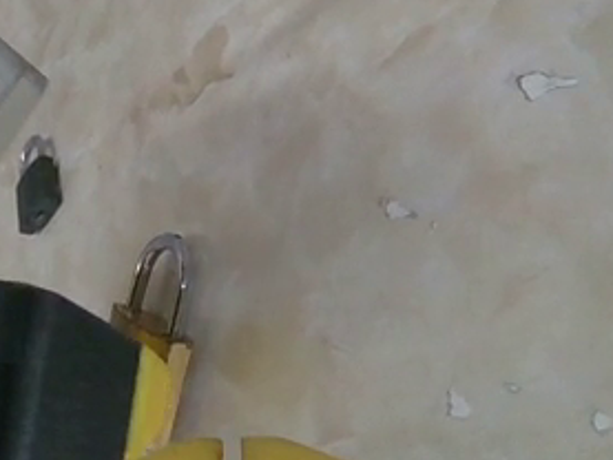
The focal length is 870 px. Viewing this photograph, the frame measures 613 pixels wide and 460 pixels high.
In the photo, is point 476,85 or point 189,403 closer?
point 476,85

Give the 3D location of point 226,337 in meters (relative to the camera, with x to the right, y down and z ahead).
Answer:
(-0.027, 0.035, 0.294)

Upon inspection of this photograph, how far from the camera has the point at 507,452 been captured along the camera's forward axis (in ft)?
0.66

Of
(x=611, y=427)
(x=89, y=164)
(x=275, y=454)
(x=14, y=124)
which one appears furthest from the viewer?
(x=89, y=164)

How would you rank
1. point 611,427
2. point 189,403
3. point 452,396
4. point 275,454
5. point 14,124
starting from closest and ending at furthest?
point 275,454, point 611,427, point 452,396, point 14,124, point 189,403

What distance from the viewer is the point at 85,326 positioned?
226 millimetres

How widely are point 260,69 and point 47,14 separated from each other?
0.24 metres

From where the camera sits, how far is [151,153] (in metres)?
0.36

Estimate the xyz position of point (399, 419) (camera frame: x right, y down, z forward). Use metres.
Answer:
(0.023, 0.047, 0.229)

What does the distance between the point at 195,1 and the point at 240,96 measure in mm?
62

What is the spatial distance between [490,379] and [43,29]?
374 mm

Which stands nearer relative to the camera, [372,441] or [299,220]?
[372,441]

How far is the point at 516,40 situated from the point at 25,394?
0.15m

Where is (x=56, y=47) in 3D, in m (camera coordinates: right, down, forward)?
(-0.138, -0.101, 0.465)

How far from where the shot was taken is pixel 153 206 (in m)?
0.35

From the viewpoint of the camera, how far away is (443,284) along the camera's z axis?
0.735ft

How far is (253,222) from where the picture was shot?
0.29 metres

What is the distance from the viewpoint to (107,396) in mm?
233

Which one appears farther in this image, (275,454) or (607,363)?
(607,363)

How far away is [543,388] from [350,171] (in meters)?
0.09

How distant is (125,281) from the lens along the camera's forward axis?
0.36 metres

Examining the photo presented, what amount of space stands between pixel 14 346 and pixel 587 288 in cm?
13.7

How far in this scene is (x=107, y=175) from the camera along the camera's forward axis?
38.6 cm
